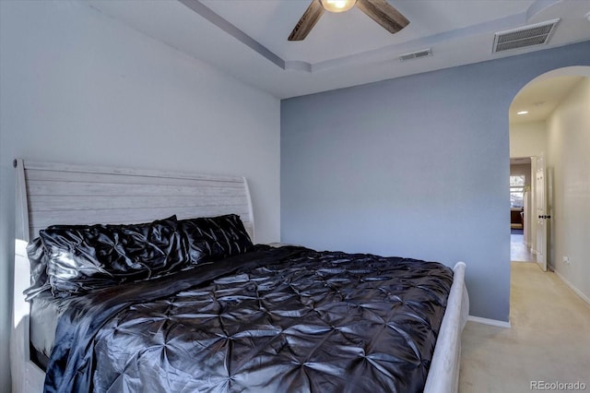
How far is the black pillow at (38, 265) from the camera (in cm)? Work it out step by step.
Edges: (37, 236), (34, 298)
Actual size ≈ 35.8 cm
Apparent size = √((37 - 34)² + (298 - 236)²) = 62 px
Focal length ≈ 300 px
Depth = focal length · actual size / apparent size = 300 · 35.8 / 62 = 173.2 cm
